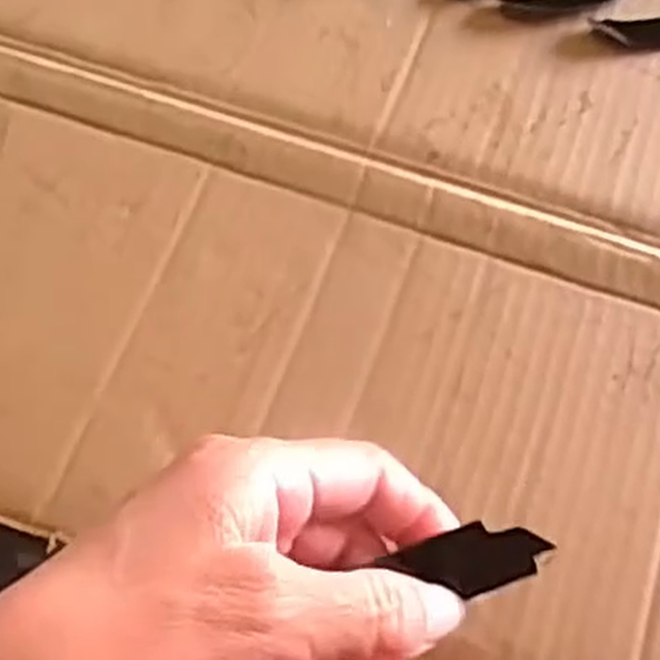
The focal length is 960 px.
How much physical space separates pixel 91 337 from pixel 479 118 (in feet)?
0.621

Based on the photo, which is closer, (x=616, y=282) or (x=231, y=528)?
(x=231, y=528)

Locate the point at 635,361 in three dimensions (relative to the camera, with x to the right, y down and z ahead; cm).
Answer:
(12.1, 1.3, 37.5)

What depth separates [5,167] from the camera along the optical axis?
16.40 inches

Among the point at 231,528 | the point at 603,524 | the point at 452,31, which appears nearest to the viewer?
the point at 231,528

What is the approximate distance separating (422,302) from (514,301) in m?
0.037

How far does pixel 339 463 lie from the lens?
240 millimetres

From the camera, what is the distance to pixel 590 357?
37.7 centimetres

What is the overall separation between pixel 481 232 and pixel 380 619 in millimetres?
216

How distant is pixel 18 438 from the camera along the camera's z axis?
14.64 inches

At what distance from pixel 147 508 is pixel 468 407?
18.2cm

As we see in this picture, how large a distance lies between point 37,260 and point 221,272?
7.5 centimetres

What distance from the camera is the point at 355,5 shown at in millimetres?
450

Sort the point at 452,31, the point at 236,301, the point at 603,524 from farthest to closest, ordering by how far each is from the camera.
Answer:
the point at 452,31, the point at 236,301, the point at 603,524

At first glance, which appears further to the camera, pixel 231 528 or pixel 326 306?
pixel 326 306

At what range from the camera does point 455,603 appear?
243 mm

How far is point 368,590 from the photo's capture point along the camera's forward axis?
216 mm

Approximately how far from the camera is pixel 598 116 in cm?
42.3

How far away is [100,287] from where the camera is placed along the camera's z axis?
15.53 inches

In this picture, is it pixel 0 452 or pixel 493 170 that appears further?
pixel 493 170

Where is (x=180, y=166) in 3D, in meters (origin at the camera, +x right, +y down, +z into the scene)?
(-0.064, -0.070, 0.414)

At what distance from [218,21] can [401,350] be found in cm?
18.3

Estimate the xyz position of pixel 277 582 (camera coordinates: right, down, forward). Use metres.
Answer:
(-0.010, 0.052, 0.202)
